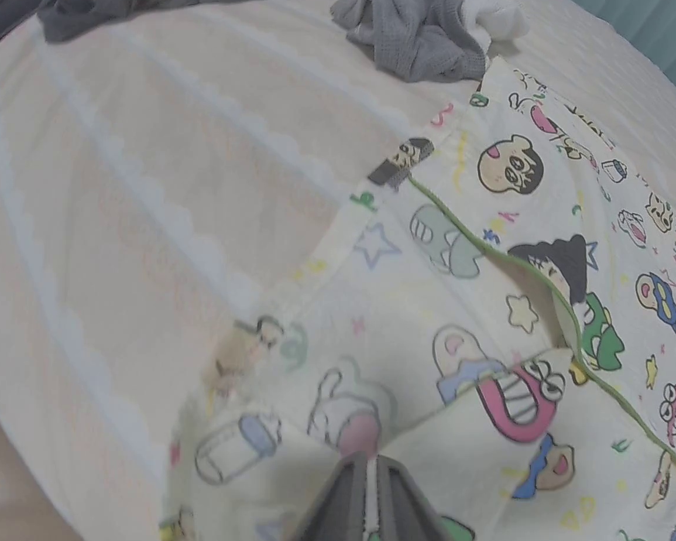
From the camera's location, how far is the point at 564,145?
0.632 ft

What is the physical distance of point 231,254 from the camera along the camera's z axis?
0.482 ft

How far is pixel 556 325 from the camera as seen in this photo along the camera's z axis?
14.3 centimetres

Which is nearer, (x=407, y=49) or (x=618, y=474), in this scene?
(x=618, y=474)

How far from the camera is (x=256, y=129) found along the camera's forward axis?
186mm

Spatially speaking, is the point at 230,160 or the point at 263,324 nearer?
the point at 263,324

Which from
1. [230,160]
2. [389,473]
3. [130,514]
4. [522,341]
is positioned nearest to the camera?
[389,473]

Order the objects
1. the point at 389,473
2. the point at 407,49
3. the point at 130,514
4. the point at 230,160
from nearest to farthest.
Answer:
the point at 389,473, the point at 130,514, the point at 230,160, the point at 407,49

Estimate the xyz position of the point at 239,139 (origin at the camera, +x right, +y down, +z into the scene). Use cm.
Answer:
(-6.2, -8.2, 18.1)

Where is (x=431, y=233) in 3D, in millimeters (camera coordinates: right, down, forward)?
(51, -21, 163)

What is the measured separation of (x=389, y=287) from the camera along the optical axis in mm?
142

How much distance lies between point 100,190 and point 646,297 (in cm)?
35.7

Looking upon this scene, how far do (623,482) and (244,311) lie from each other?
22.6cm

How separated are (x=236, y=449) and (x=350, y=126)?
0.637 ft

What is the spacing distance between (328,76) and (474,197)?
14.7cm

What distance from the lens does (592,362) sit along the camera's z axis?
12.4 centimetres

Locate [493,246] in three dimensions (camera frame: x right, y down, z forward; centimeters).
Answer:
(8.3, -1.4, 15.1)

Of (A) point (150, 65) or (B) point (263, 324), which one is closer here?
(B) point (263, 324)

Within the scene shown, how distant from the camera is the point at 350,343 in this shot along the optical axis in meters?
0.131

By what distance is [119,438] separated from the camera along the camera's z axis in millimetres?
107

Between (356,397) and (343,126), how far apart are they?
0.543 feet

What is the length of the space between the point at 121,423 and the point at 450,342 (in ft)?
0.513

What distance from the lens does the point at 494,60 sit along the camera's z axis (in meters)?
0.214
